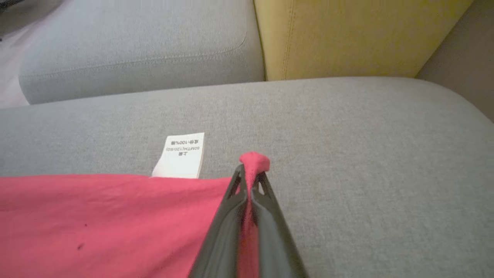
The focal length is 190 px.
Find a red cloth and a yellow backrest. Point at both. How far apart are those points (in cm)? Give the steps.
Red cloth: at (91, 225), depth ≈ 14.3 cm
Yellow backrest: at (330, 38), depth ≈ 30.4 cm
Offset in the image plane ≈ 35.2 cm
Depth offset = 30.4 - 14.3 = 16.1 cm
Total distance = √(offset in the image plane² + depth offset²) = √(35.2² + 16.1²) = 38.7 cm
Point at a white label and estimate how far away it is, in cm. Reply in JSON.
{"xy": [179, 164], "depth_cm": 18.5}
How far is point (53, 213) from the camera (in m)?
0.146
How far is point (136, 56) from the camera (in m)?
0.365
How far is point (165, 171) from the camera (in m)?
0.181
